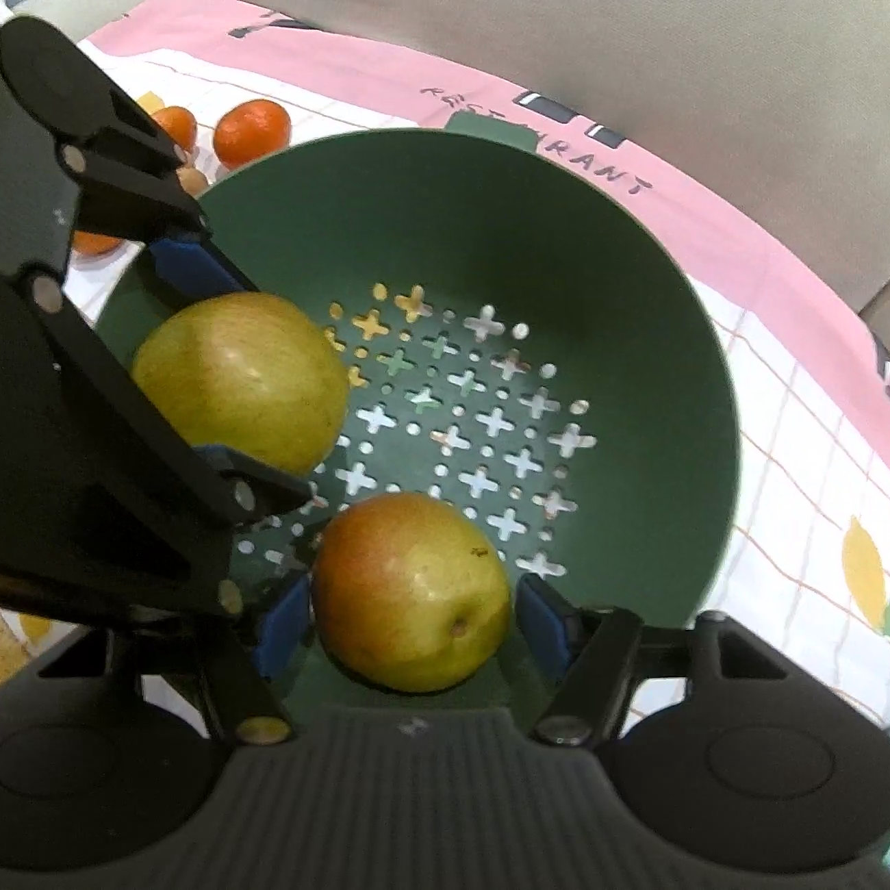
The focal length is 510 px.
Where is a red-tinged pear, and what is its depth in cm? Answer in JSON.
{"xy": [413, 593], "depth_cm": 11.7}
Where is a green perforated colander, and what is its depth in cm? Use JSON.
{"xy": [649, 274], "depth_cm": 15.2}
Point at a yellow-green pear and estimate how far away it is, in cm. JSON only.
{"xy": [242, 380], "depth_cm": 13.5}
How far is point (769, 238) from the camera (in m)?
0.276
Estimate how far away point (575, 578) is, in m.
0.178
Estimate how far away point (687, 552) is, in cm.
13.2
